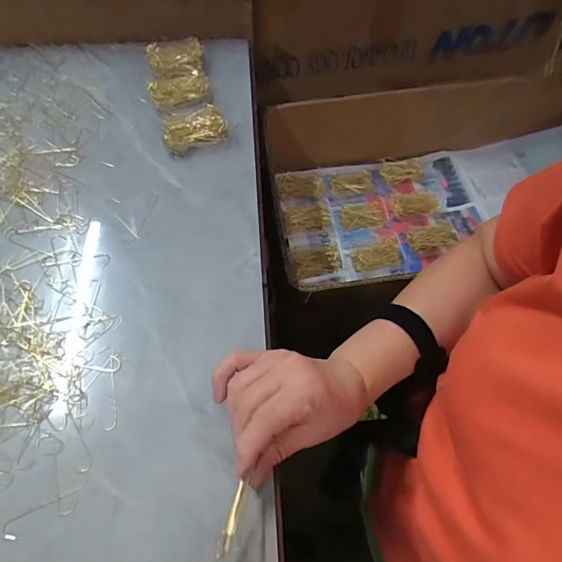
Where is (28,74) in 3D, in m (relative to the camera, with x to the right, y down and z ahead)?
(-0.346, -0.284, 0.613)

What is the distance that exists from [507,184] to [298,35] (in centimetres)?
48.9

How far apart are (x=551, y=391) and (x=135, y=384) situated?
29.8 cm

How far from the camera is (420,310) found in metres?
0.407

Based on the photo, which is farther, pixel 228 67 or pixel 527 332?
pixel 228 67

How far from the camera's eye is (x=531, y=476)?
238 millimetres

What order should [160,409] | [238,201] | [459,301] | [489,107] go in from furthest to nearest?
[489,107], [238,201], [459,301], [160,409]

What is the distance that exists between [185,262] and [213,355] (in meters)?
0.104

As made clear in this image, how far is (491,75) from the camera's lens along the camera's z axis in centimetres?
85.0

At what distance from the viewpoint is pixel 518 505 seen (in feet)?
0.796

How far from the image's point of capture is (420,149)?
2.642ft

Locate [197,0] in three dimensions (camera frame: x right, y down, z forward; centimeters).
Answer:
(-11.9, -39.7, 63.2)

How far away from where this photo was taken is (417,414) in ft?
1.349

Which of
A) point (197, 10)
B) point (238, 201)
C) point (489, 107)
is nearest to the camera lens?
point (238, 201)

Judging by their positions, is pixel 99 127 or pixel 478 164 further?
pixel 478 164

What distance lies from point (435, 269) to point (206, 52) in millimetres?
431

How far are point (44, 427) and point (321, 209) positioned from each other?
1.658 ft

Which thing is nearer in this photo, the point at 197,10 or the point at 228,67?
the point at 228,67

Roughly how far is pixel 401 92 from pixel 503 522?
621 millimetres

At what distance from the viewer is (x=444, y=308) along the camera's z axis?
0.402 metres

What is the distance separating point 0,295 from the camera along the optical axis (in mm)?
415

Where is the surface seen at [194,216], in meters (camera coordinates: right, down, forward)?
(-0.092, -0.068, 0.471)

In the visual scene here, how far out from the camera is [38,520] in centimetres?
31.5
